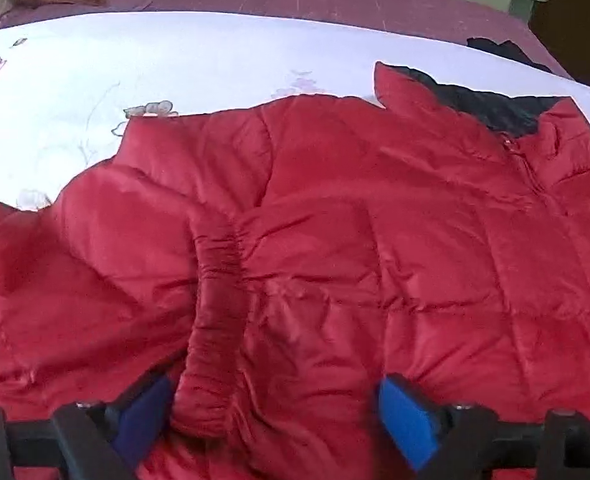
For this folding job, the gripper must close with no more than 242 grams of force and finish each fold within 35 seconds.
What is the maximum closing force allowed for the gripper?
The maximum closing force allowed is 242 grams.
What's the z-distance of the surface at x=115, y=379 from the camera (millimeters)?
approximately 135 mm
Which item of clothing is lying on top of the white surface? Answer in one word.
Jacket
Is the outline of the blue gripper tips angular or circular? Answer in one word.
Angular
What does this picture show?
A red puffer jacket with a dark collar lining is laid out on a white patterned surface, with two blue-tipped black gripper fingers at the bottom edge.
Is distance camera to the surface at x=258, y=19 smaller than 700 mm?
yes
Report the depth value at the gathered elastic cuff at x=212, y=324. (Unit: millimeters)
approximately 145 mm
